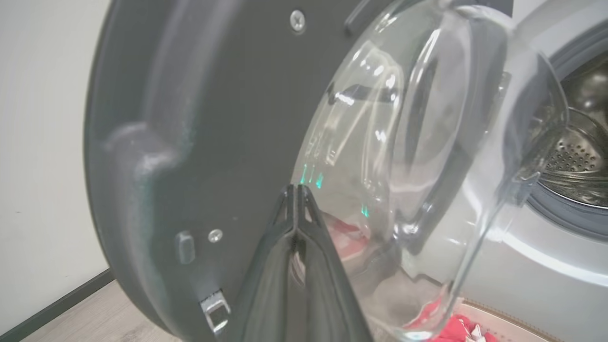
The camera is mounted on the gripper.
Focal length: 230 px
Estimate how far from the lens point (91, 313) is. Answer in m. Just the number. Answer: 0.597
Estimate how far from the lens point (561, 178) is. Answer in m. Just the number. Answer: 0.351
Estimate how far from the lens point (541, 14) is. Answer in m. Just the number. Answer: 0.278
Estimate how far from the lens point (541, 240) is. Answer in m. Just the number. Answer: 0.400
